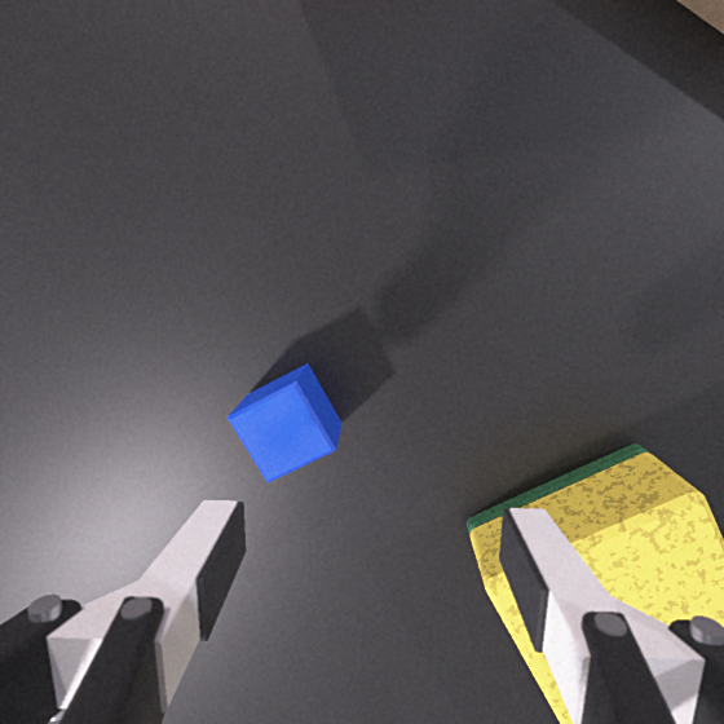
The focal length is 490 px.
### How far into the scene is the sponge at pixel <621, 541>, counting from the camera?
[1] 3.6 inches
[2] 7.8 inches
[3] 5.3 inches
[3]

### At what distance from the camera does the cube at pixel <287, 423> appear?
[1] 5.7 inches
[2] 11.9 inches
[1]

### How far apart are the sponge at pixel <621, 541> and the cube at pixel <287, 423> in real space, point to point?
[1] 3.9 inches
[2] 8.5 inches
[1]

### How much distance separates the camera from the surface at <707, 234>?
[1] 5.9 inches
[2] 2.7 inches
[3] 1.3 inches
[1]

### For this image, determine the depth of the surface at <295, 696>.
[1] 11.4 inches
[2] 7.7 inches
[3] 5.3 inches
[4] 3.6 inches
[2]

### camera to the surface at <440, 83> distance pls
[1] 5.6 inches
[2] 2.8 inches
[1]

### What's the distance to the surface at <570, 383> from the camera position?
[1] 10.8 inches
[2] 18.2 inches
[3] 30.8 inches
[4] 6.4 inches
[4]

